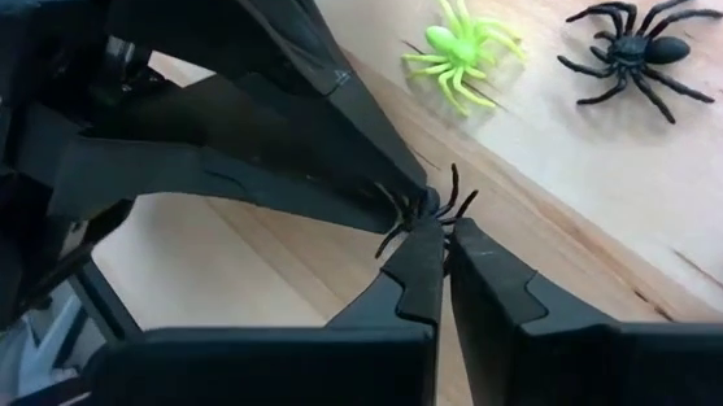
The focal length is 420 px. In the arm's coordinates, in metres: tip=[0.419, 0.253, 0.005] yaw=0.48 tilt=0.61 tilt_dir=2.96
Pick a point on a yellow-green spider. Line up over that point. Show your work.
Yellow-green spider: at (457, 49)
Where the gripper would land: (460, 239)
Error right in the image ≈ 0.001 m
Error up in the image ≈ 0.049 m
Image right, in the arm's axes = (cos(yaw), sin(yaw)) = (cos(0.48), sin(0.48)) = (0.887, 0.462)
Image up, in the arm's axes = (-sin(yaw), cos(yaw)) = (-0.462, 0.887)
Move = error right × image right + error up × image up = 0.001 × (0.887, 0.462) + 0.049 × (-0.462, 0.887) = (-0.022, 0.044) m
Goal = tip + move = (0.419, 0.253) + (-0.022, 0.044) = (0.397, 0.297) m
Length of the move = √((-0.022)² + 0.044²) = 0.049 m
Lined up already (within 0.02 m)? 0.049 ≥ 0.02, so no
